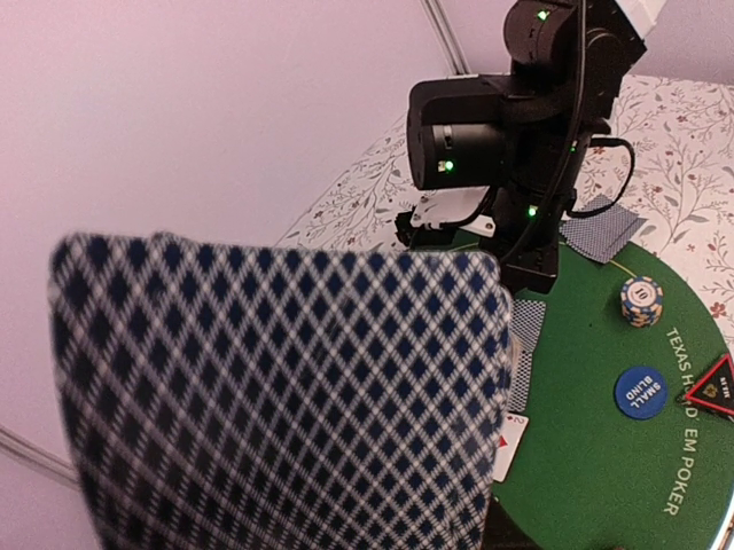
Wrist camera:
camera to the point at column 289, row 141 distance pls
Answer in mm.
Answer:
651
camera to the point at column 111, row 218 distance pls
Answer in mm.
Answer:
487
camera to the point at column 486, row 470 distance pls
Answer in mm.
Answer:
57
